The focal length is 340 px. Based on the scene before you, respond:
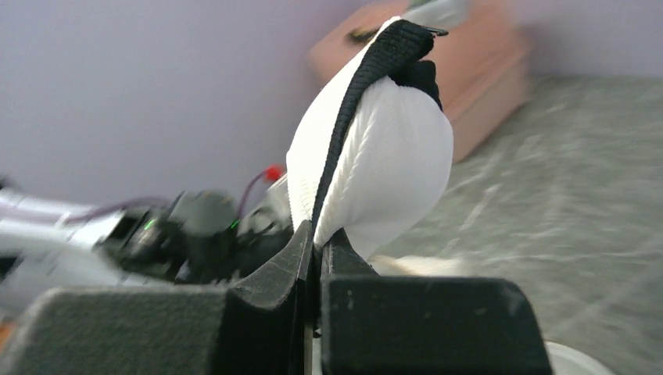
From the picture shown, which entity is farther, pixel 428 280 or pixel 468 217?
pixel 468 217

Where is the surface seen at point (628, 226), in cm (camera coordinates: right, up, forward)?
(34.2, -4.8, 39.5)

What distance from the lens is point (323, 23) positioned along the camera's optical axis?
2.785 ft

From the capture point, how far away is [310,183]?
0.430 ft

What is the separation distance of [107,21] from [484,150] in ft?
2.363

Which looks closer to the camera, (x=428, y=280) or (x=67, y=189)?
(x=428, y=280)

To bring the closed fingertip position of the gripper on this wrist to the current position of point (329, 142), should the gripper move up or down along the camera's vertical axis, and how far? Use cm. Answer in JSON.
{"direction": "up", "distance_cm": 3.4}

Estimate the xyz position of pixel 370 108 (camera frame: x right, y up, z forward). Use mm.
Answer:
(11, 27, 116)

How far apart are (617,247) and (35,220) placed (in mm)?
672

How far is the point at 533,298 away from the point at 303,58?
0.712 metres

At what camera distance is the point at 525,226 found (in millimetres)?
461

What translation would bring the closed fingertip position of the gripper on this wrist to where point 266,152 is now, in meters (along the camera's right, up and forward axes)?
(-0.175, 0.103, 0.710)

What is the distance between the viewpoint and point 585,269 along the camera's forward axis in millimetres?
388

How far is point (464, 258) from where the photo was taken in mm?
476

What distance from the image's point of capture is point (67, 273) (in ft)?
1.476

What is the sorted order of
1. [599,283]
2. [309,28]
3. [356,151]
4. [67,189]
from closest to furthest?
[356,151], [599,283], [67,189], [309,28]

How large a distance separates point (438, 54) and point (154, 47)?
54.7 centimetres

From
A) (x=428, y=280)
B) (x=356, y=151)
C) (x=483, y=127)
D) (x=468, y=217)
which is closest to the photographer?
(x=428, y=280)

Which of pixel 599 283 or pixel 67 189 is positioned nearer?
pixel 599 283

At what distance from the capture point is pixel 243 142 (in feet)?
2.691

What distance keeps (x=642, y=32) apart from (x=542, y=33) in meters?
0.140

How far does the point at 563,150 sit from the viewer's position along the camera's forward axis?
20.01 inches

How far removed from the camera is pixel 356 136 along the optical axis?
115 mm

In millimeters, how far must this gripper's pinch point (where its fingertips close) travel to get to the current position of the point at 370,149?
48

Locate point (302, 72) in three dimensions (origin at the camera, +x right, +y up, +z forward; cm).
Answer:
(-8.8, 28.7, 85.5)

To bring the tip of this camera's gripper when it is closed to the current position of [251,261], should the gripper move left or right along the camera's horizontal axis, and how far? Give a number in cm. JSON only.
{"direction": "left", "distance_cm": 9.2}

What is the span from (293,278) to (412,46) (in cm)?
8.8
